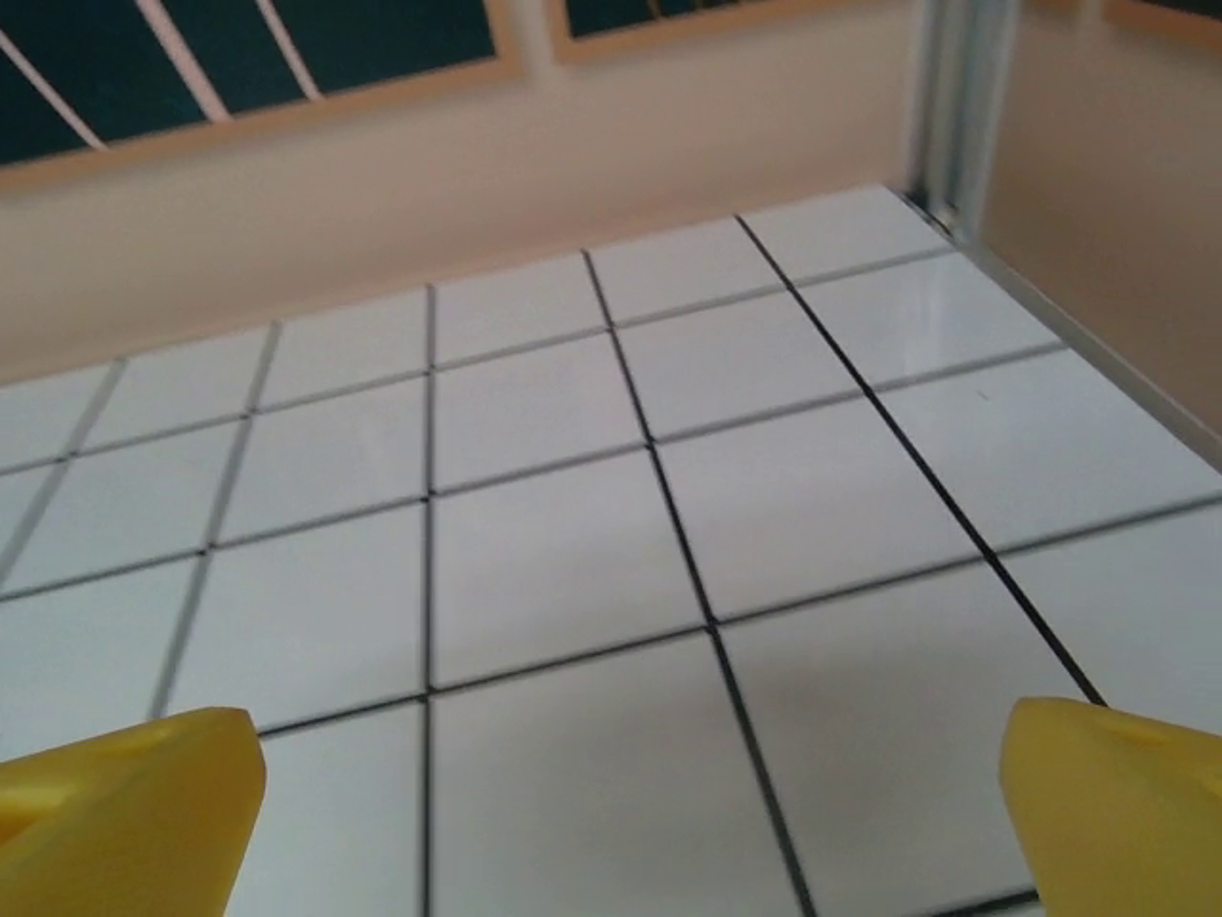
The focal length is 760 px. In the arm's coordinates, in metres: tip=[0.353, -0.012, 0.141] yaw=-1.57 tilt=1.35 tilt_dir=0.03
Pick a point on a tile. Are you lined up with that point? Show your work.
Tile: at (596, 788)
Going straight down, the gripper lands: below the picture
Error right in the picture ~ -0.028 m
Error up in the picture ~ 0.063 m
Picture right, in the arm's axes = (cos(yaw), sin(yaw)) = (cos(-1.57), sin(-1.57)) = (0.001, -1.000)
Picture up, in the arm's axes = (-sin(yaw), cos(yaw)) = (1.000, 0.001)
Move = error right * picture right + error up * picture up = -0.028 * (0.001, -1.000) + 0.063 * (1.000, 0.001) = (0.063, 0.028) m
New position = tip + move = (0.353, -0.012) + (0.063, 0.028) = (0.416, 0.016) m
Length of the move = sqrt(0.063**2 + 0.028**2) = 0.069 m
Lined up (within 0.02 m)? 0.069 >= 0.02, so no
